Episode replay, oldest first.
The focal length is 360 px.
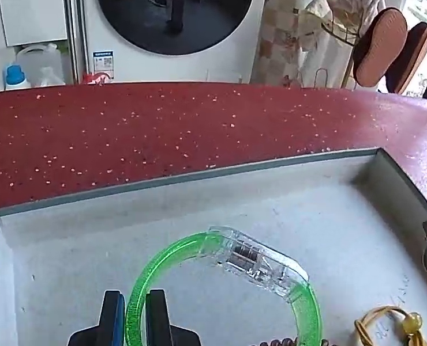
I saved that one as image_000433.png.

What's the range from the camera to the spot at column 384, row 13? 77.1 cm
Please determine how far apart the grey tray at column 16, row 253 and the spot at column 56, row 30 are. 105.0 cm
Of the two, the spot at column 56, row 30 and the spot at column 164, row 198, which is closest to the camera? The spot at column 164, row 198
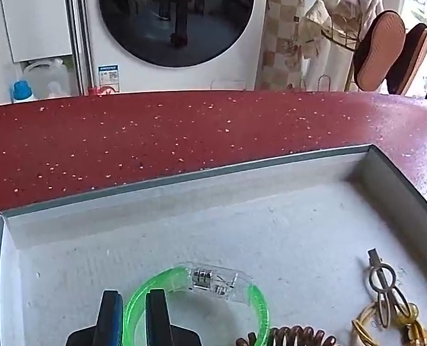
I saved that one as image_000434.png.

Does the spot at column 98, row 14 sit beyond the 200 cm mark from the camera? No
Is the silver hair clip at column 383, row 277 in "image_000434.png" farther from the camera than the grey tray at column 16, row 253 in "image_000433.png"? Yes
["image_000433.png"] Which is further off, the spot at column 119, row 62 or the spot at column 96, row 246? The spot at column 119, row 62
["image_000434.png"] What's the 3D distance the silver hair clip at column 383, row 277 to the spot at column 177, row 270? 13.9 cm
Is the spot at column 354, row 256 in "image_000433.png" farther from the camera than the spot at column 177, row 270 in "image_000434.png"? Yes
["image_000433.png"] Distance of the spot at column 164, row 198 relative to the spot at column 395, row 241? 18.1 cm
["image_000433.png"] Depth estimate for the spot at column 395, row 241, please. 24.9 cm
